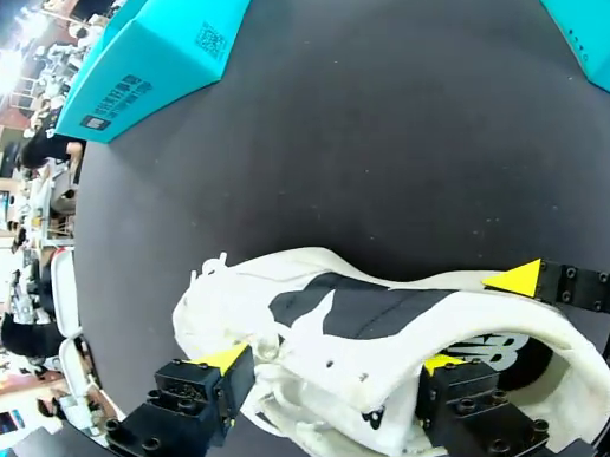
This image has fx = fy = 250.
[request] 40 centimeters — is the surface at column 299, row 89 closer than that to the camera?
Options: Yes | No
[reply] Yes
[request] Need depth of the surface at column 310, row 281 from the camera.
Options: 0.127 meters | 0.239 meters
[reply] 0.127 meters
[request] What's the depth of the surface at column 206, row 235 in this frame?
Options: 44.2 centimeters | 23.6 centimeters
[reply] 23.6 centimeters
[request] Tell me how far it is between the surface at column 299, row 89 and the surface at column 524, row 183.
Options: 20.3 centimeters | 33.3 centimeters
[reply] 20.3 centimeters
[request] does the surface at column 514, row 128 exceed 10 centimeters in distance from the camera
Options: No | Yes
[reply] Yes
